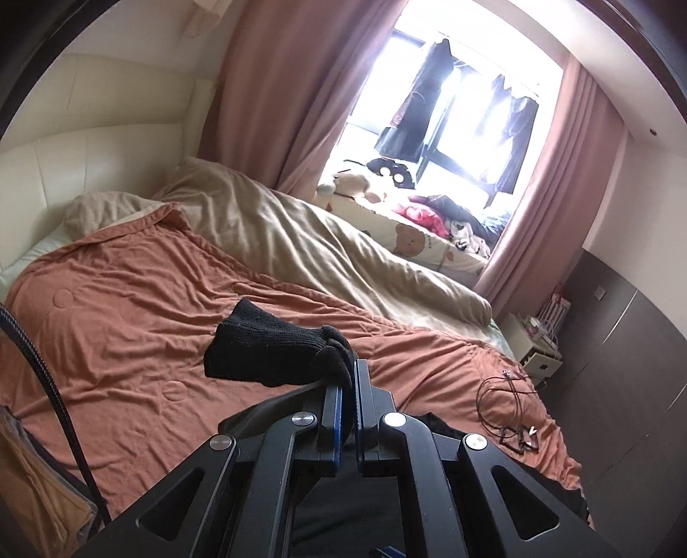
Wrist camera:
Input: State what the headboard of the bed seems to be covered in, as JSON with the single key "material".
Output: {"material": "leather or faux leather"}
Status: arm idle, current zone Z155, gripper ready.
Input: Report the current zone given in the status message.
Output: Zone Z155
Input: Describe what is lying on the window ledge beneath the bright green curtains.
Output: The curtains are dusty pink rather than green, and soft toys and a pile of clothes lie on the ledge beneath them.
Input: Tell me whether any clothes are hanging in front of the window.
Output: Yes, dark clothes are hanging there.
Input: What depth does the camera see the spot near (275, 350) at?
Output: 0.11 m
